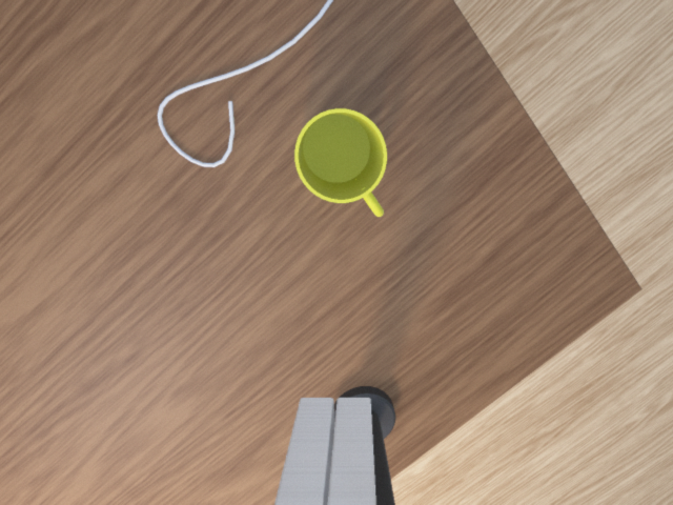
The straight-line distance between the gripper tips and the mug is 0.389 m.
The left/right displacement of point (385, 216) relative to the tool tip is 0.029 m to the right.
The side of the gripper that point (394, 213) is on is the right.
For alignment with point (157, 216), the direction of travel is left.
